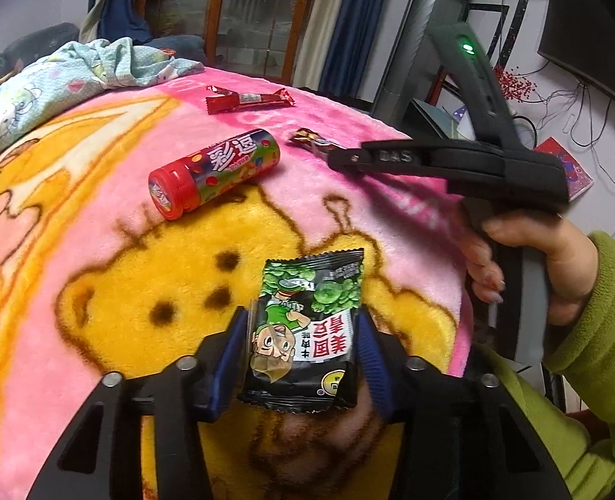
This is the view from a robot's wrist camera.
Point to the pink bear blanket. (99,254)
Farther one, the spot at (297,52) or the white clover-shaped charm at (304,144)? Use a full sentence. This image doesn't seem to have a white clover-shaped charm in it.
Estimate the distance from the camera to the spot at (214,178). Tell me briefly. Close to 15.0 cm.
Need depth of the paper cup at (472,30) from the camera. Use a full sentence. I'd need a view that shows the paper cup, and this one doesn't.
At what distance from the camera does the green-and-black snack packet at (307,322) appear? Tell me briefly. I'd say 10.8 cm.
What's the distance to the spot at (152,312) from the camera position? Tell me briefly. Somewhere near 10.8 cm.
